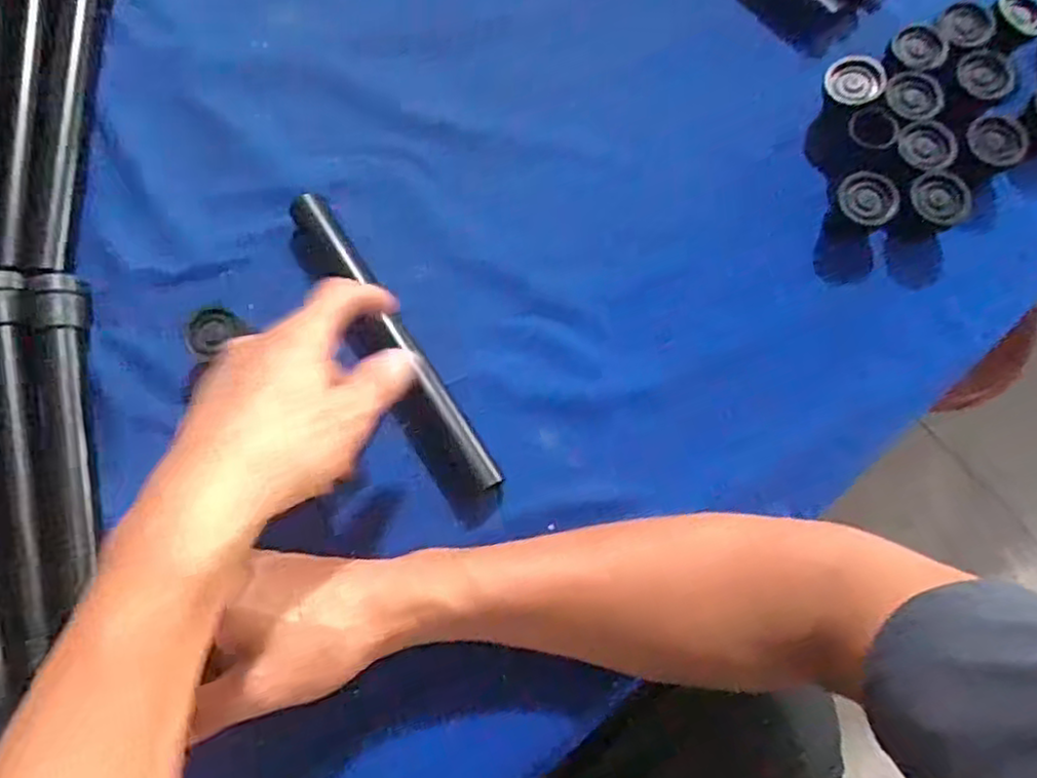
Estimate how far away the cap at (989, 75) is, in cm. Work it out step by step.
Opposite edges: (955, 75), (1016, 75)
Actual size ≈ 3.7 cm
Size in pixels = 1016 − 955 = 61 px
Focal length ≈ 710 px
Depth = focal length × actual size / size in pixels = 710 × 3.7 / 61 = 43.1 cm
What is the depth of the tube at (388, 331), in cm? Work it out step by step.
Opposite edges: (293, 200), (483, 492)
Actual size ≈ 21.1 cm
Size in pixels = √((483 − 293)² + (492 − 200)²) = 348 px
Depth = focal length × actual size / size in pixels = 710 × 21.1 / 348 = 43.0 cm
